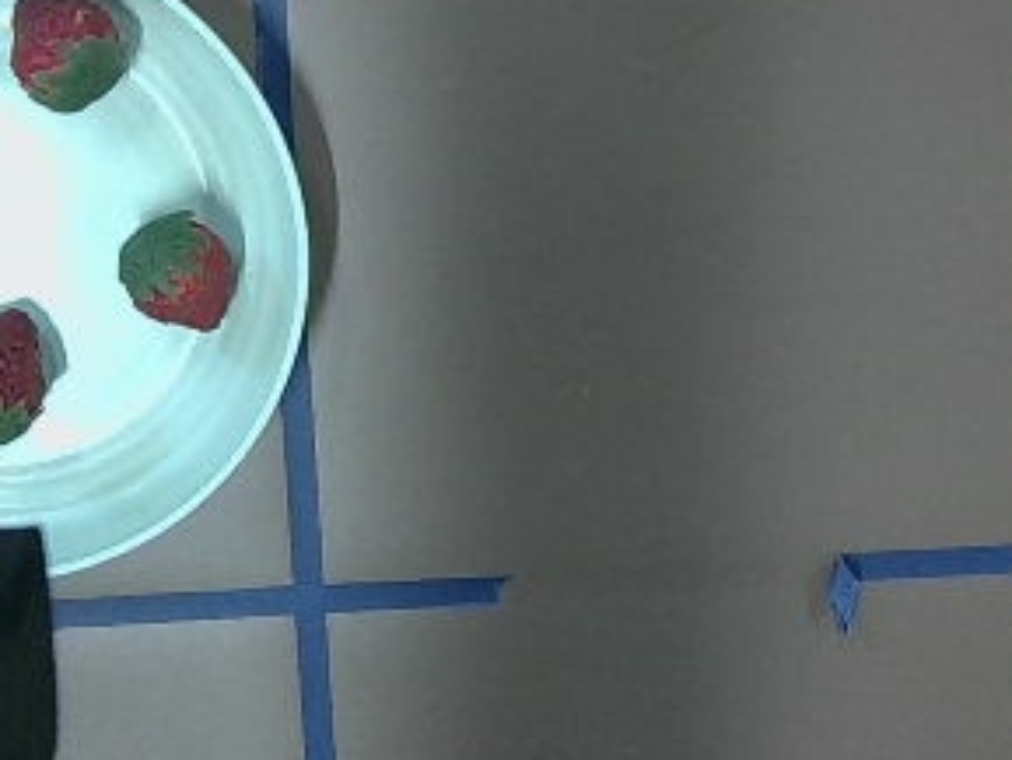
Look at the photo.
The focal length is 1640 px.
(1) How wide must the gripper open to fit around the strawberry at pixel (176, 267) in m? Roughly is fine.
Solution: 0.03
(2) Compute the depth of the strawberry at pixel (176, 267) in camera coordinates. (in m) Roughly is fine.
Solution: 0.46
